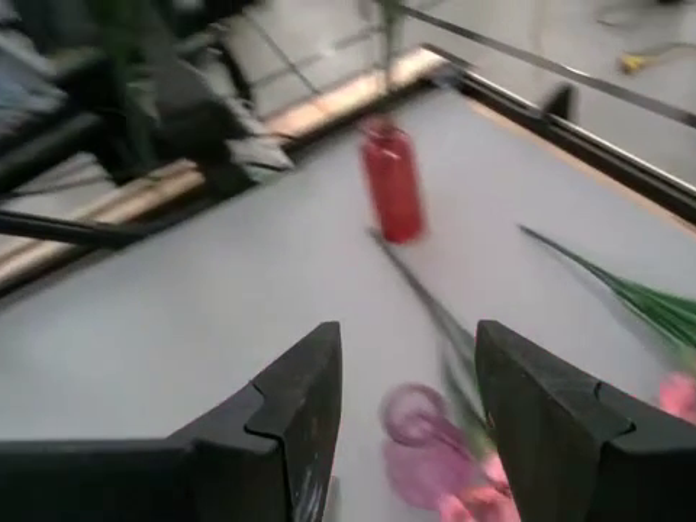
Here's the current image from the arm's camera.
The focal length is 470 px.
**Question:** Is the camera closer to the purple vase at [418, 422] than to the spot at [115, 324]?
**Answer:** yep

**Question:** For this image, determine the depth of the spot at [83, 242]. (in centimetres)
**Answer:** 59

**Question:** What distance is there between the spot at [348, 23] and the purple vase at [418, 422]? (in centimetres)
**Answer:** 346

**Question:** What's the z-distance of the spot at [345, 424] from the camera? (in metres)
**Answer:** 0.39

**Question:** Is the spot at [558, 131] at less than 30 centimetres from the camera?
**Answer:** nope

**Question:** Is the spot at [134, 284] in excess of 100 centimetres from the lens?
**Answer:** nope

